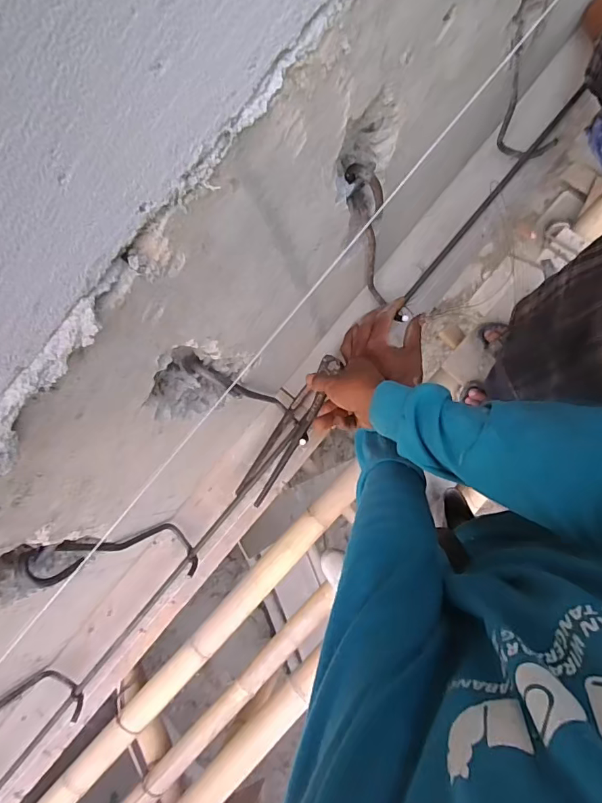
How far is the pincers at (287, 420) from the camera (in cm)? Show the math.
Endpoints: (330, 355), (239, 498)
Actual size ≈ 22.1 cm
Size in pixels = √((330 - 239)² + (498 - 355)²) = 169 px
Focal length ≈ 470 px
Distance from the camera = focal length · actual size / size in pixels = 470 · 22.1 / 169 = 61.5 cm
